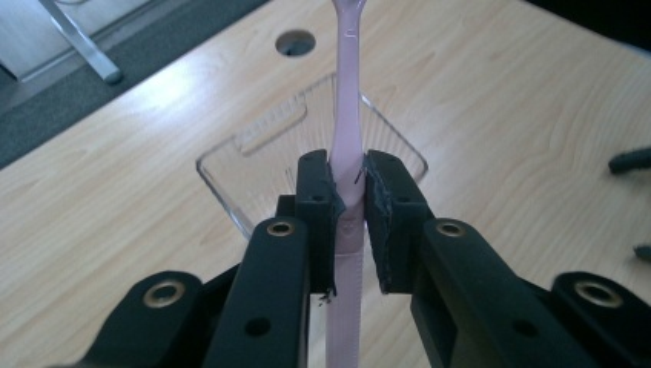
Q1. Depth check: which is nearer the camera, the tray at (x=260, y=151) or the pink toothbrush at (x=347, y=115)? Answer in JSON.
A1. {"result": "pink toothbrush"}

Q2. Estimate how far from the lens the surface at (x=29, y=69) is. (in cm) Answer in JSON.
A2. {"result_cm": 124.8}

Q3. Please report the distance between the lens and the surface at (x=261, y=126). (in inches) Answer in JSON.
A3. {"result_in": 8.2}

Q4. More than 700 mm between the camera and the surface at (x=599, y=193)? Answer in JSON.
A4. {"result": false}

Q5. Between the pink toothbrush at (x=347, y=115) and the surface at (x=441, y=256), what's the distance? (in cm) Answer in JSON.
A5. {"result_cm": 5.3}

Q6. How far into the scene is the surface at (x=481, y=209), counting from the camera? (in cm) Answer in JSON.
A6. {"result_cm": 29.5}

